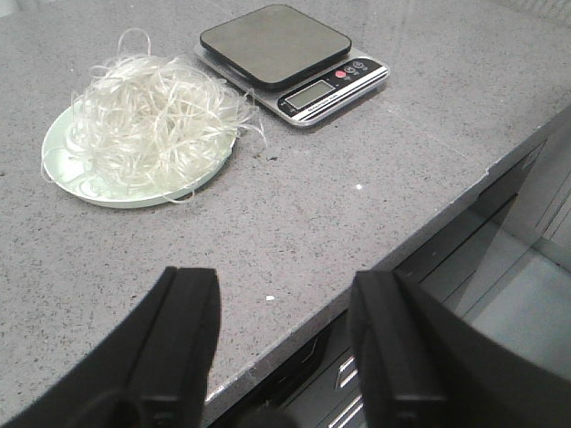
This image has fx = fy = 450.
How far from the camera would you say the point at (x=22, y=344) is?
about 319 mm
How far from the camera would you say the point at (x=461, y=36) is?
about 582 mm
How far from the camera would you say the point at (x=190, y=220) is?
about 388 mm
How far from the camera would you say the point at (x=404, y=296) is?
about 102 mm
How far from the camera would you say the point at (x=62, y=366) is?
about 309 mm
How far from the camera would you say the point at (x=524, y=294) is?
about 1324 mm
